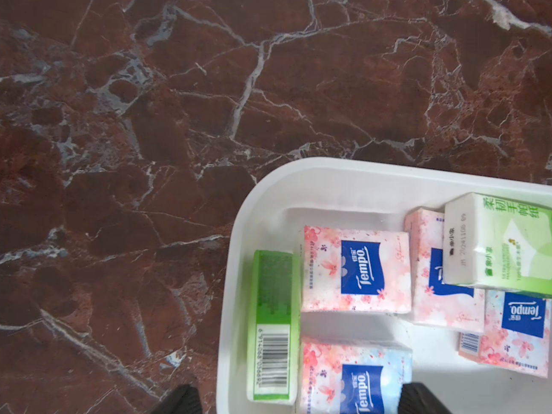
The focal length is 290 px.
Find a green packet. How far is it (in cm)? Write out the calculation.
Pixel: (273, 332)
Opposite edges: (248, 326), (299, 328)
Apparent size = √((299 − 248)² + (328 − 326)²) = 51 px
True size ≈ 2.7 cm
Depth = focal length × true size ÷ apparent size = 290 × 2.7 ÷ 51 = 15.4 cm
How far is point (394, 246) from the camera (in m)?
0.19
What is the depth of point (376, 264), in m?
0.19
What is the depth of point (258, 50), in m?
0.23
